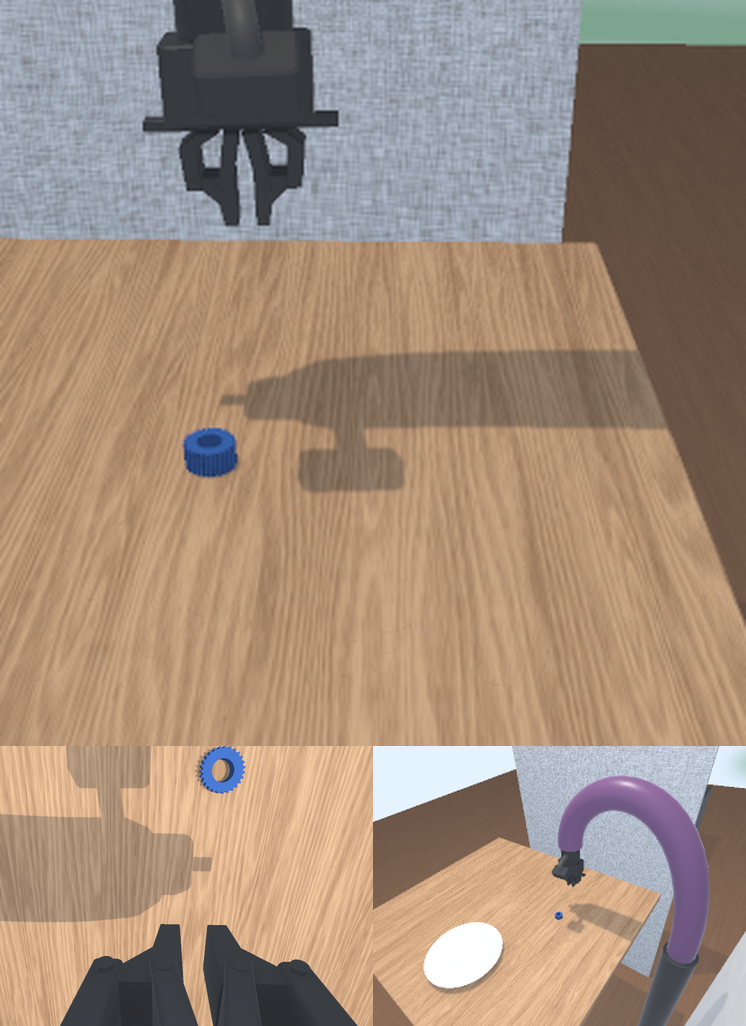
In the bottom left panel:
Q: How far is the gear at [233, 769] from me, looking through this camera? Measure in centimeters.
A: 16.1 centimetres
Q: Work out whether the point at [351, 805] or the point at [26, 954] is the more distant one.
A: the point at [26, 954]
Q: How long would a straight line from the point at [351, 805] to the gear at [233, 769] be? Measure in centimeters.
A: 8.5 centimetres
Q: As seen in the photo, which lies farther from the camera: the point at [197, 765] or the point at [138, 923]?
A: the point at [138, 923]
